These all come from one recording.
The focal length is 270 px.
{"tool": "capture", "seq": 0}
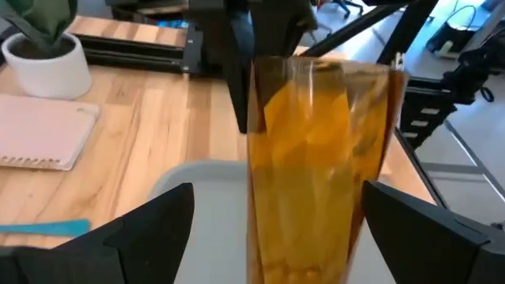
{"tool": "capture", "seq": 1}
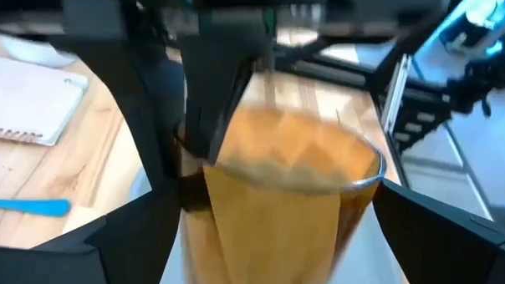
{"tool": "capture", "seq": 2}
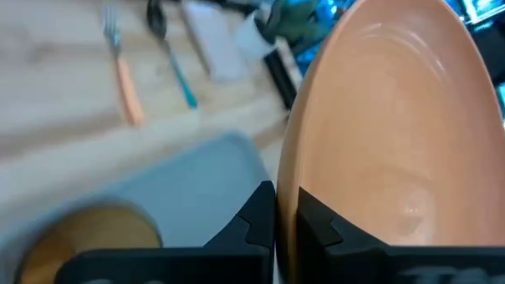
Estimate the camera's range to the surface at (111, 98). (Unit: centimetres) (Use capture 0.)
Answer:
~45.1 cm
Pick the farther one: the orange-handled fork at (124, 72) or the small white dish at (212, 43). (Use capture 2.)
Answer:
the small white dish
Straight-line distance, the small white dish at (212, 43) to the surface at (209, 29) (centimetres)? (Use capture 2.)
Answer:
~3.7 cm
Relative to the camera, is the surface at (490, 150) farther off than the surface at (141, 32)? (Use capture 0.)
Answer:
yes
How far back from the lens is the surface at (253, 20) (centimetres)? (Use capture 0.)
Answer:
~15.3 cm
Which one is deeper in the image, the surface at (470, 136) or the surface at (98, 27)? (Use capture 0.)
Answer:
the surface at (470, 136)
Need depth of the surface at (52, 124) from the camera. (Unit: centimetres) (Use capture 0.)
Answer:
~37.7 cm
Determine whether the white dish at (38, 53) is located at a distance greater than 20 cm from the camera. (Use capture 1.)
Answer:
yes
